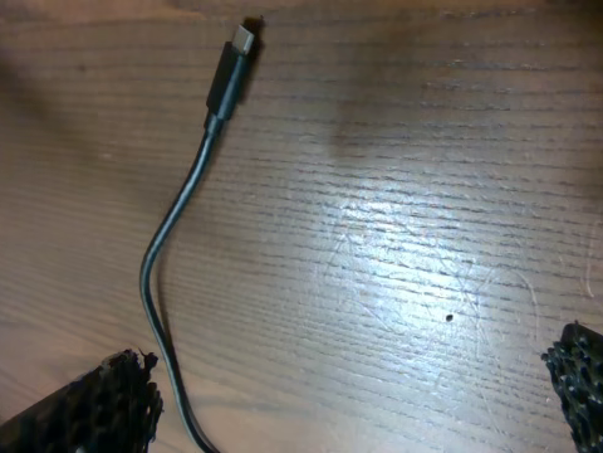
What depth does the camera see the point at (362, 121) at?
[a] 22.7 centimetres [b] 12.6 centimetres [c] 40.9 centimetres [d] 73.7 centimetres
b
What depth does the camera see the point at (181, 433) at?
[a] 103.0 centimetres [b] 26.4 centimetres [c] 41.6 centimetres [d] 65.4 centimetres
b
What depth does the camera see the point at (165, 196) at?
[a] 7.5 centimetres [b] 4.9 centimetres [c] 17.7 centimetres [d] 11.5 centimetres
c
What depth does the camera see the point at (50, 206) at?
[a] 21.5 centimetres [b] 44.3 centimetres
a
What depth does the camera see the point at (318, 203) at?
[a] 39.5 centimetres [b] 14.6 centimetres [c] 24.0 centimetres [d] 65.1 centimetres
b
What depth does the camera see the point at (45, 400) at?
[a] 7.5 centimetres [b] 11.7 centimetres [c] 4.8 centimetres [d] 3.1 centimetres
a
